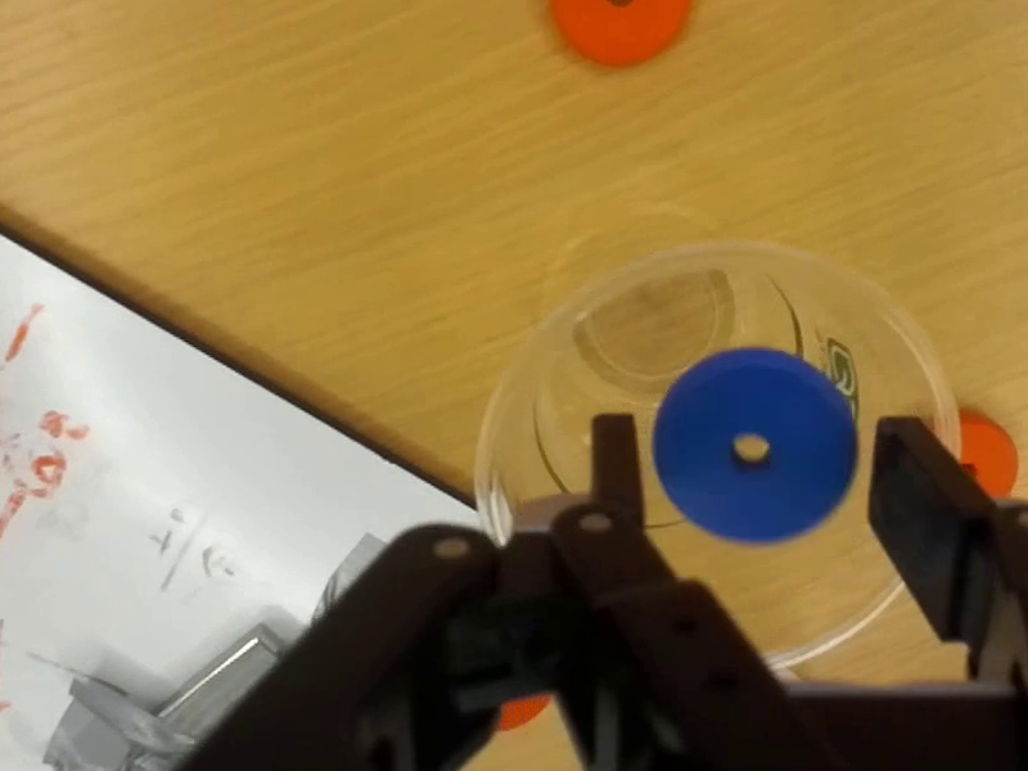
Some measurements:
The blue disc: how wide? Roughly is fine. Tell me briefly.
The blue disc: about 3 centimetres.

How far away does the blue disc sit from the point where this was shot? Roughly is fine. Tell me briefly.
Somewhere near 16 centimetres.

